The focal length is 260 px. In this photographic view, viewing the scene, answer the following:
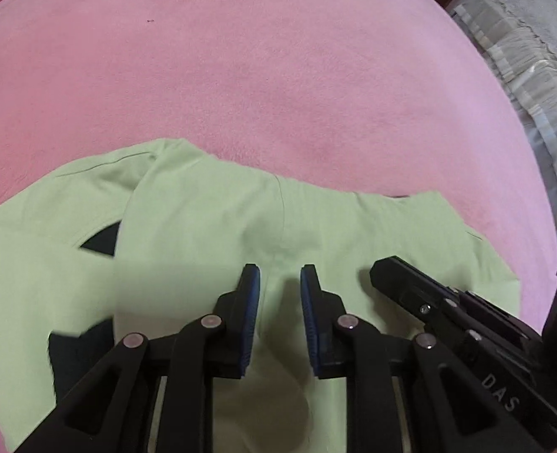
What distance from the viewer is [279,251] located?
151 millimetres

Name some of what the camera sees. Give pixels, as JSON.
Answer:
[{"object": "pink bed cover", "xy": [289, 81]}]

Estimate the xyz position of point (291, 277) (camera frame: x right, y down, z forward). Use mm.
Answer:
(8, 30, 148)

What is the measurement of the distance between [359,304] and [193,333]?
11.6cm

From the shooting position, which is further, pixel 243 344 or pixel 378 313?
pixel 378 313

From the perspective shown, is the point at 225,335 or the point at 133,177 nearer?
the point at 225,335

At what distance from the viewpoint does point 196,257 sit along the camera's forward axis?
0.13 metres

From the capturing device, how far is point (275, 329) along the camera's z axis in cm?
13.6

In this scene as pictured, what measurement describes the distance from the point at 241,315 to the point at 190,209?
3.10 inches

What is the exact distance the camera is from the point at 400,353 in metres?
0.07

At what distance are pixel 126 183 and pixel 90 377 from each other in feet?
0.40

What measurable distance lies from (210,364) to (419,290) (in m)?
0.12

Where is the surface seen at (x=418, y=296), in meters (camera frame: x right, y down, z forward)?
(0.082, 0.042, 0.132)

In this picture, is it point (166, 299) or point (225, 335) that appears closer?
point (225, 335)

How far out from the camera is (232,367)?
0.07 meters

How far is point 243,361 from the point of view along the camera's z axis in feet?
0.23

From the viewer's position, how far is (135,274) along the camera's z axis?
0.12 m

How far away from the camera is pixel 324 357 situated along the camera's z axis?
0.07m
